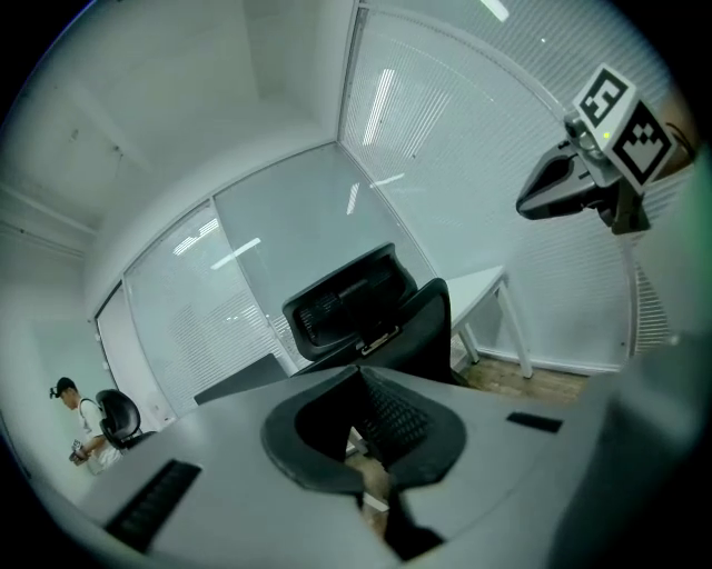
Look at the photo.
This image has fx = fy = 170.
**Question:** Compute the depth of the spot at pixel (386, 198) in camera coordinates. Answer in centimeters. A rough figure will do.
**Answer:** 132 cm.

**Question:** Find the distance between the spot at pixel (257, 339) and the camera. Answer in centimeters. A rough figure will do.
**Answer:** 103 cm.

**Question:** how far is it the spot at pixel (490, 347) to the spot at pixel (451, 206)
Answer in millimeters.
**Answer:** 1156 mm.

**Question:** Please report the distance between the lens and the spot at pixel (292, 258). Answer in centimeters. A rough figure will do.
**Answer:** 115 cm.

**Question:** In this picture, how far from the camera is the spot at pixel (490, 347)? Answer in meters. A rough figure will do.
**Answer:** 1.12 m.

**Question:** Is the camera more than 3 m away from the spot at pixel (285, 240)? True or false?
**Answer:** False.

